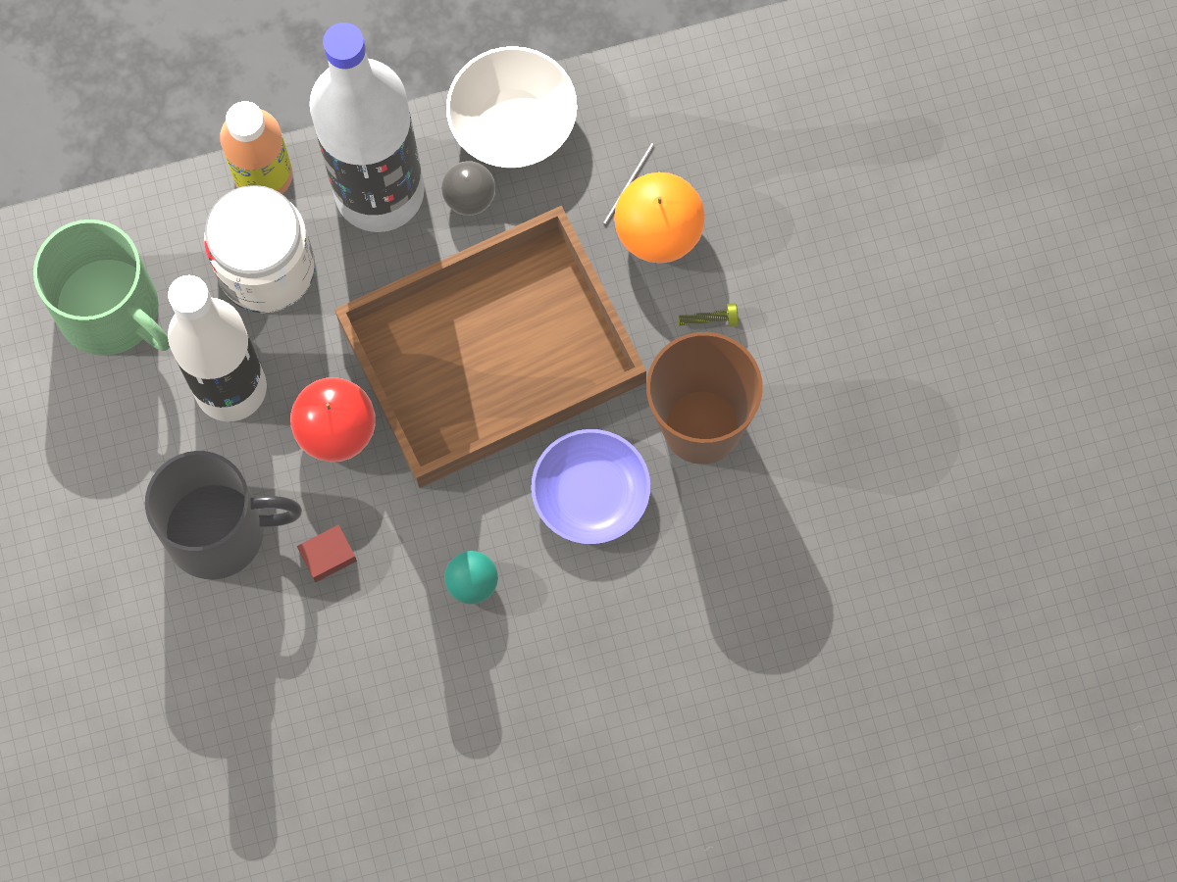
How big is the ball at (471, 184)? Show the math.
True size ≈ 4.4 cm
Edges: (449, 207), (486, 169)
Size in pixels = √((486 - 449)² + (207 - 169)²) = 53 px
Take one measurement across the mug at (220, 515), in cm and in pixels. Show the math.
True size ≈ 10.7 cm
Edges: (169, 460), (256, 554)
Size in pixels = √((256 - 169)² + (554 - 460)²) = 128 px
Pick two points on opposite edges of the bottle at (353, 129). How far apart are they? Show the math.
True size ≈ 7.5 cm
Edges: (318, 139), (409, 114)
Size in pixels = √((409 - 318)² + (139 - 114)²) = 94 px
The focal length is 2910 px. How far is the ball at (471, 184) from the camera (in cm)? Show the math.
Distance = focal length × true size / size in pixels = 2910 × 4.4 / 53 = 241.6 cm
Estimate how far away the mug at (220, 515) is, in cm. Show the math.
Distance = focal length × true size / size in pixels = 2910 × 10.7 / 128 = 243.3 cm
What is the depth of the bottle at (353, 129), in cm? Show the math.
Distance = focal length × true size / size in pixels = 2910 × 7.5 / 94 = 232.2 cm
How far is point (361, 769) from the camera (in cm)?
230.7
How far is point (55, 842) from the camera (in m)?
2.295
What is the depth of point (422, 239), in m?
2.434
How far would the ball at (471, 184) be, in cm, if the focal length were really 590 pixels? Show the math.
Distance = focal length × true size / size in pixels = 590 × 4.4 / 53 = 49.0 cm
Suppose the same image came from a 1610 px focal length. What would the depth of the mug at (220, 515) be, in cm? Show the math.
Distance = focal length × true size / size in pixels = 1610 × 10.7 / 128 = 134.6 cm
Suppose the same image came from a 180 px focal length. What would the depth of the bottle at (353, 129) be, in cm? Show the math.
Distance = focal length × true size / size in pixels = 180 × 7.5 / 94 = 14.4 cm
